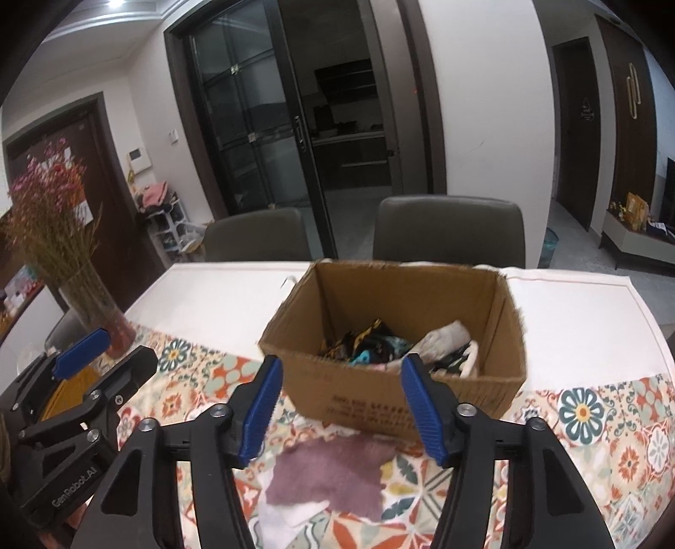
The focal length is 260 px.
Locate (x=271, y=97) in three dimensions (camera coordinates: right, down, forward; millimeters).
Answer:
(-399, -1108, 1151)

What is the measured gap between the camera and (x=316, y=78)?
250.1 cm

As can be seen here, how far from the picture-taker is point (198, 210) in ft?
5.520

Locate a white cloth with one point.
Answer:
(291,517)

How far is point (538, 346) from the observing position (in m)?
0.314

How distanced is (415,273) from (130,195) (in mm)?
2151

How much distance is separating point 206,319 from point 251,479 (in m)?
0.382

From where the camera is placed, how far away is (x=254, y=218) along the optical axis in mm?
687

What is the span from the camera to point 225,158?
149.3 cm

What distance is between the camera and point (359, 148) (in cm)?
288.7

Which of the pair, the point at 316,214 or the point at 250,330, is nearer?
the point at 250,330

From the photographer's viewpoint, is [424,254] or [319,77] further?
[319,77]

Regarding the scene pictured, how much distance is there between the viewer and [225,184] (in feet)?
5.301

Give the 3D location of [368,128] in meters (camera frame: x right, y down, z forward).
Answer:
(0.356, -2.113, 2.902)

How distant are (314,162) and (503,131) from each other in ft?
3.393

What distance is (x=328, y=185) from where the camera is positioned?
330.0 centimetres

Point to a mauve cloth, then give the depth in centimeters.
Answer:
(333, 477), 22.3 centimeters

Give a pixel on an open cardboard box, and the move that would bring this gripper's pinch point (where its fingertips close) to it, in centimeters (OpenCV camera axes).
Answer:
(397,397), offset (4.5, 5.1, 6.9)

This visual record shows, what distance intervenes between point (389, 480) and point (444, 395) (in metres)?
0.224

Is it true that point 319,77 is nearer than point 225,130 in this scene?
No
